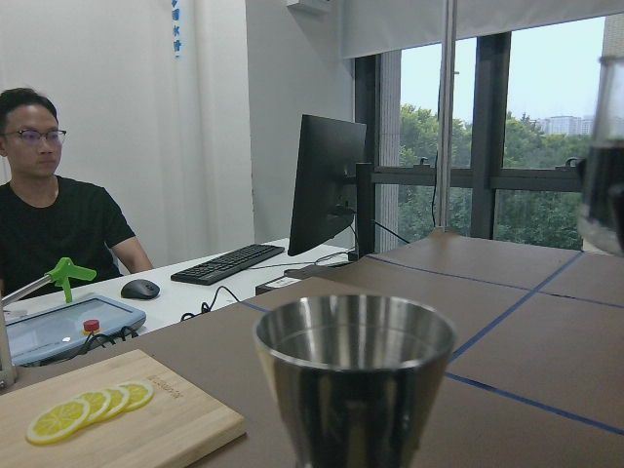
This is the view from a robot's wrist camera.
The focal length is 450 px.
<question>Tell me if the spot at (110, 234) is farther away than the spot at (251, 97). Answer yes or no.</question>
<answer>no</answer>
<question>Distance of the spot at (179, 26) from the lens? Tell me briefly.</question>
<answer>Close to 2.46 m.</answer>
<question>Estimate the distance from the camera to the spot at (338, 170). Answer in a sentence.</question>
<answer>It's 1.21 m away.</answer>
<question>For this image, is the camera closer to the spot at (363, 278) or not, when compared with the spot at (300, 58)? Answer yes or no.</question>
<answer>yes</answer>
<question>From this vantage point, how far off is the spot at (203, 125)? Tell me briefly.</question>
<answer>Close to 2.63 m.</answer>
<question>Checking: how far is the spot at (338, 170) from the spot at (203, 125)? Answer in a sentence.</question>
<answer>They're about 1.65 m apart.</answer>
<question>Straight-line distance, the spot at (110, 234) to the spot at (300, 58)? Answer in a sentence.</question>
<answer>That's roughly 1.64 m.</answer>
